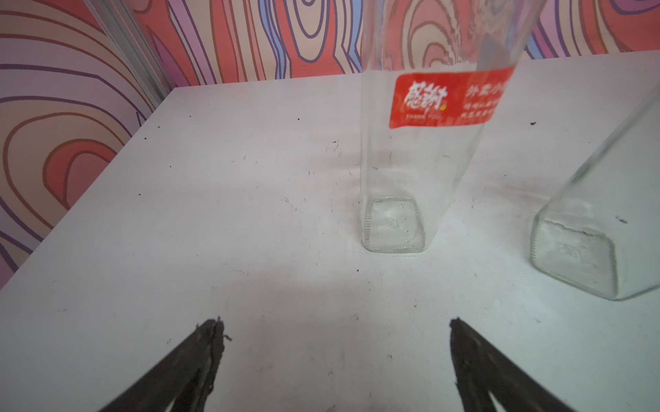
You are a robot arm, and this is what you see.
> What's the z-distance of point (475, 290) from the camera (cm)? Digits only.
16.2
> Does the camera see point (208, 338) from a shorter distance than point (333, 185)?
Yes.
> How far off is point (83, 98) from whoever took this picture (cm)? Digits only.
29.9
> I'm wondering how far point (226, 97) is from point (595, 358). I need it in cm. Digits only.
45.4
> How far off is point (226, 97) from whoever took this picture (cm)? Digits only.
35.7
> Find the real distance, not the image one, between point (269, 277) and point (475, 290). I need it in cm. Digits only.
15.0
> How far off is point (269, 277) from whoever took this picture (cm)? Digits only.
17.9
